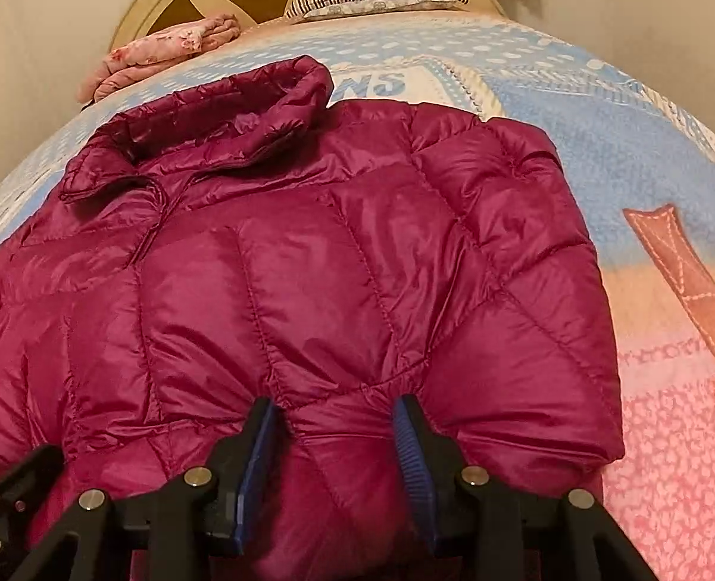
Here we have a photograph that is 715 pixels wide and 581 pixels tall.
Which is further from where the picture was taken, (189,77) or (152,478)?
(189,77)

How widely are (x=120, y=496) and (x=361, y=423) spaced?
8.5cm

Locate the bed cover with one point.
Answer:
(686, 272)

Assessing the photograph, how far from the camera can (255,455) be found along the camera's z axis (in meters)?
0.080

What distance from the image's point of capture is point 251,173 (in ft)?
0.668

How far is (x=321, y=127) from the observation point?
219 millimetres

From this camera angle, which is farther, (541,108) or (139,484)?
(541,108)

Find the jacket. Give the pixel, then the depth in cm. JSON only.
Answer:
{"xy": [304, 283], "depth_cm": 13.2}

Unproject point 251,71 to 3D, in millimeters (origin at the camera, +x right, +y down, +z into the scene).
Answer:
(-85, -186, 259)

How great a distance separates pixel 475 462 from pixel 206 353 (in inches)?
3.72

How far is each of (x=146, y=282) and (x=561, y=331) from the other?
0.161 meters

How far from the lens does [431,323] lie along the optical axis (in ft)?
0.400

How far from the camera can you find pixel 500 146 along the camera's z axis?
0.537 ft

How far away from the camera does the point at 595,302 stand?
4.29 inches

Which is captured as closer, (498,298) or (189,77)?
(498,298)

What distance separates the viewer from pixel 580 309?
0.354 feet

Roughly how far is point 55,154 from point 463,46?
82.3 cm

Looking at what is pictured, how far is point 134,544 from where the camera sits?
0.177ft

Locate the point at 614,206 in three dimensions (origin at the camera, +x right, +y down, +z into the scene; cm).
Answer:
(15.2, -5.1, 17.3)
